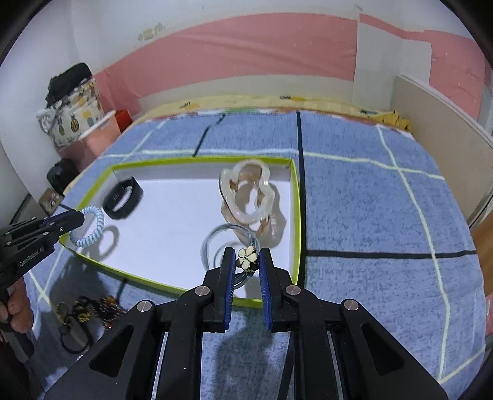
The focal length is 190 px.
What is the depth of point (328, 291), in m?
0.134
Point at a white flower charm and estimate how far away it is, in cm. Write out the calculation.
Position in the image: (247, 256)
Edges: (246, 248), (246, 271)
Size in pixels = 271 - 248 = 23 px
Physical size: about 1.5 cm
Depth = focal length * physical size / size in pixels = 190 * 1.5 / 23 = 12.4 cm
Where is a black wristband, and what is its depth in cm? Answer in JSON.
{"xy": [110, 202], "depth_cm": 21.6}
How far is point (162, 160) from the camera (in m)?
0.231
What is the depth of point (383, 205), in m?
0.185
